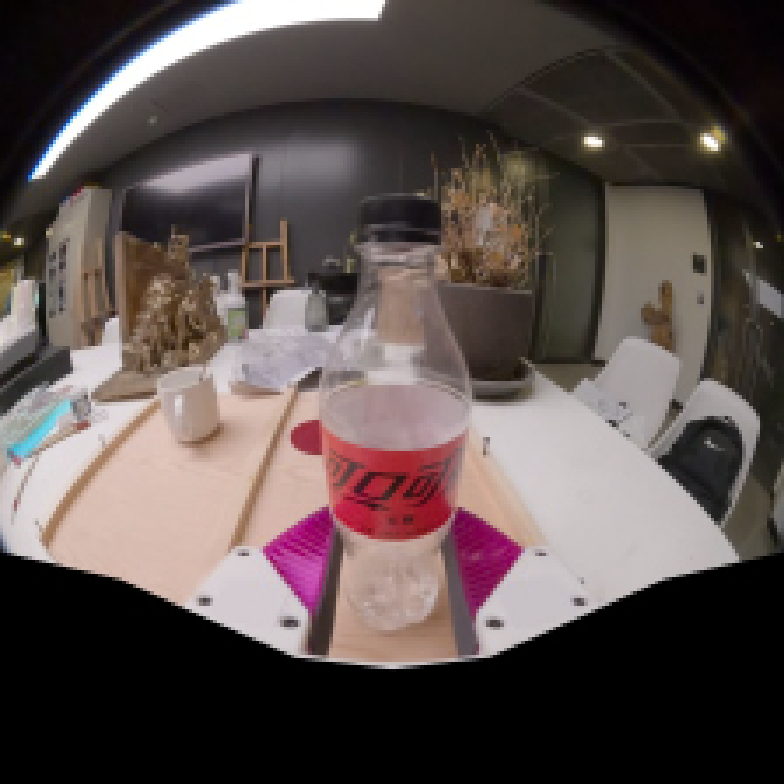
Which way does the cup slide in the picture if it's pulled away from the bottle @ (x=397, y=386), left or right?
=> left
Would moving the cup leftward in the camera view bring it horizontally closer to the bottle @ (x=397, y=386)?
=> no
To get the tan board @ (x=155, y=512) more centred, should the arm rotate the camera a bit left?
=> yes
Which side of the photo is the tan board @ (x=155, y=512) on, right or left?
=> left
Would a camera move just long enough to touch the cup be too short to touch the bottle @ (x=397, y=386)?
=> no
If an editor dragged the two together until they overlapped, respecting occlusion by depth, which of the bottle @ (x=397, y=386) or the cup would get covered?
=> the cup
